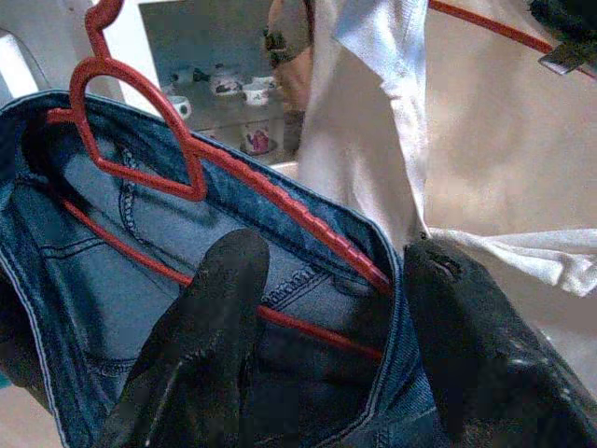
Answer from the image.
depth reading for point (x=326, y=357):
5.3 in
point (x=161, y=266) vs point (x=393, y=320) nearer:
point (x=393, y=320)
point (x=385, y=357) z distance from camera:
4.3 in
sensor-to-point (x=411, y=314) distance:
3.6 in
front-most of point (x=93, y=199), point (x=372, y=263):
point (x=372, y=263)
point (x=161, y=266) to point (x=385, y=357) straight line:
4.3 in
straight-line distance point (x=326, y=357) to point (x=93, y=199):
4.8 in
